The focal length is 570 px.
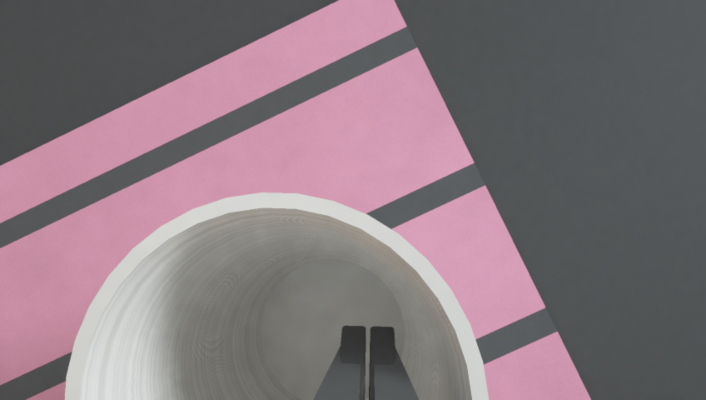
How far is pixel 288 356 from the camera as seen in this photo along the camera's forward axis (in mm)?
204

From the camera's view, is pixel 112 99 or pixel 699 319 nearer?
pixel 699 319

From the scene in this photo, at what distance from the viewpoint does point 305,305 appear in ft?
0.672

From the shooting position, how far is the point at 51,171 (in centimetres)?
22.2

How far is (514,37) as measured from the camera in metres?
0.211

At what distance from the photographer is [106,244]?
21.7 centimetres

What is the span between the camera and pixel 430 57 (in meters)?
0.214

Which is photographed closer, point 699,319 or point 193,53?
point 699,319

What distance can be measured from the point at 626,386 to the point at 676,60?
11.6 centimetres

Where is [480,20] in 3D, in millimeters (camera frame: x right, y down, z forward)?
(47, -67, 213)

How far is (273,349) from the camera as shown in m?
0.205

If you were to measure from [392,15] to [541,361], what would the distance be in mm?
136

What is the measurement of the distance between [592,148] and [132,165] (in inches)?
6.71

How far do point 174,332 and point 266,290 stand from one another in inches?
2.20

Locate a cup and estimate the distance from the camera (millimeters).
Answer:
(267, 307), 206 millimeters

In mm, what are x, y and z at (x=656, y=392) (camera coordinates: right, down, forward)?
(104, 66, 197)

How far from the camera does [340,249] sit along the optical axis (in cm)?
16.9
